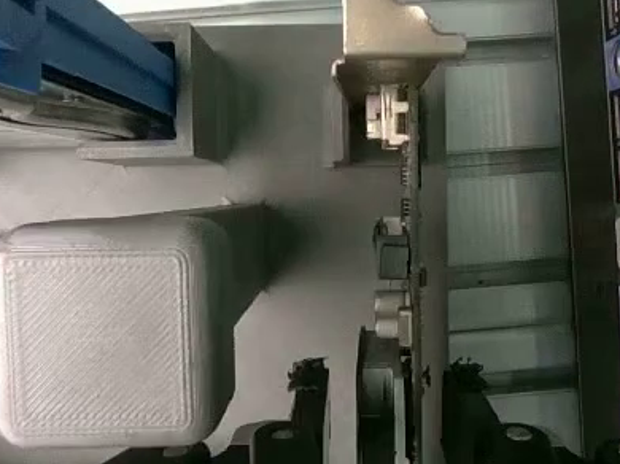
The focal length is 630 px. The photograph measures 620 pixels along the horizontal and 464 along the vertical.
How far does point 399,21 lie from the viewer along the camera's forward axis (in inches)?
3.72

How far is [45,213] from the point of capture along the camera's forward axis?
22.2 centimetres

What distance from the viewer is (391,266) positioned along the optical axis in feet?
0.476

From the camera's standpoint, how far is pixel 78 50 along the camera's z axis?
117mm

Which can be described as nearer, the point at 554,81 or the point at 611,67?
the point at 611,67

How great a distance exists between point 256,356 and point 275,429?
112 mm

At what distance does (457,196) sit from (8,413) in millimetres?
168

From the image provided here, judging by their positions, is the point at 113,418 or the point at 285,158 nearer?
the point at 113,418

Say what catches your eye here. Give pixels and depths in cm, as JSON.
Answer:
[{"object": "edge-standing gpu", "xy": [387, 428], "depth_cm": 14.5}]

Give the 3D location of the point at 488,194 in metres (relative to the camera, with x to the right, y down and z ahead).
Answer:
(0.064, -0.013, 0.218)

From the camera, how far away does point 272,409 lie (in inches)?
8.72

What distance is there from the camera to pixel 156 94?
167mm

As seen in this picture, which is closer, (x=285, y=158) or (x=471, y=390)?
(x=471, y=390)

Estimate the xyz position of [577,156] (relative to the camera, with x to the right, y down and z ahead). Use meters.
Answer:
(0.088, -0.025, 0.199)

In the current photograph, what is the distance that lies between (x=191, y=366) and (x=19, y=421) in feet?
0.075

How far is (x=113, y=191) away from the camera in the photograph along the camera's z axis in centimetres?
22.1

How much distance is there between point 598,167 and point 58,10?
0.547 feet

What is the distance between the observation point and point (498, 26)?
0.699 feet
